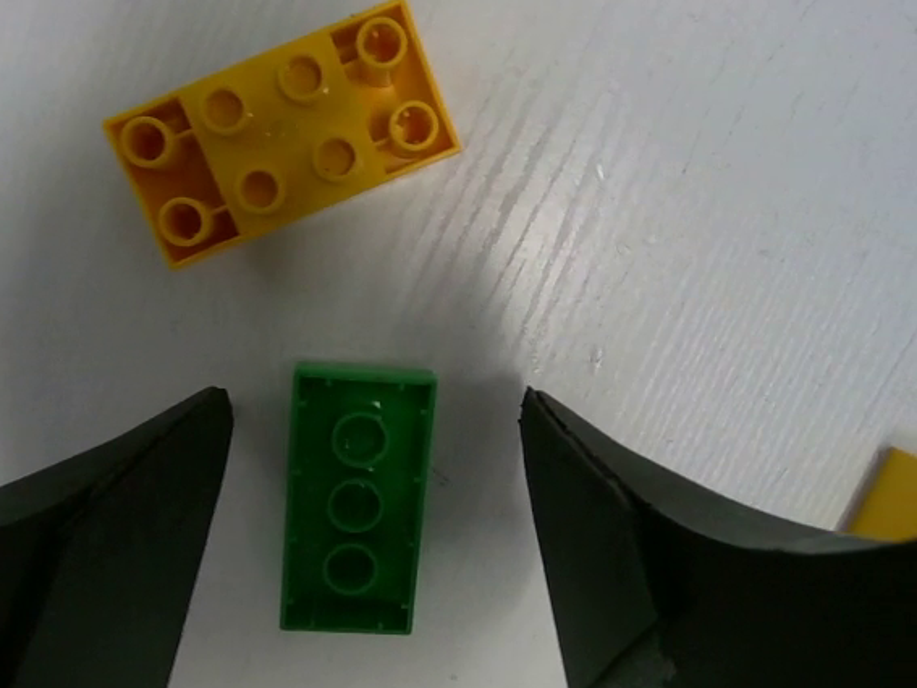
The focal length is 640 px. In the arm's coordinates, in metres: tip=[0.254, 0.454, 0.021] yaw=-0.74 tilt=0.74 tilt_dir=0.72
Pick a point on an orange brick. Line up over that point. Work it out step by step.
Orange brick: at (890, 496)
Spot straight below the gripper: (374, 403)
Gap right in the picture ~ 0.130 m
Gap up in the picture ~ -0.026 m
Picture right, in the arm's axes = (cos(yaw), sin(yaw)) = (cos(-0.74), sin(-0.74)) = (0.738, -0.674)
Picture up, in the arm's axes = (-sin(yaw), cos(yaw)) = (0.674, 0.738)
Move = gap right * picture right + gap up * picture up = 0.130 * (0.738, -0.674) + (-0.026) * (0.674, 0.738) = (0.078, -0.107) m
Goal = tip + move = (0.254, 0.454) + (0.078, -0.107) = (0.332, 0.347) m
Length of the move = sqrt(0.078**2 + (-0.107)**2) = 0.132 m
Already lined up (within 0.02 m)? 0.132 >= 0.02, so no
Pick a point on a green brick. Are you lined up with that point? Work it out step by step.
Green brick: at (356, 502)
Spot straight below the gripper: (374, 403)
Gap right in the picture ~ -0.005 m
Gap up in the picture ~ -0.023 m
Picture right, in the arm's axes = (cos(yaw), sin(yaw)) = (cos(-0.74), sin(-0.74)) = (0.738, -0.674)
Picture up, in the arm's axes = (-sin(yaw), cos(yaw)) = (0.674, 0.738)
Move = gap right * picture right + gap up * picture up = -0.005 * (0.738, -0.674) + (-0.023) * (0.674, 0.738) = (-0.019, -0.014) m
Goal = tip + move = (0.254, 0.454) + (-0.019, -0.014) = (0.235, 0.440) m
Length of the move = sqrt((-0.019)**2 + (-0.014)**2) = 0.024 m
Lined up (within 0.02 m)? 0.024 >= 0.02, so no
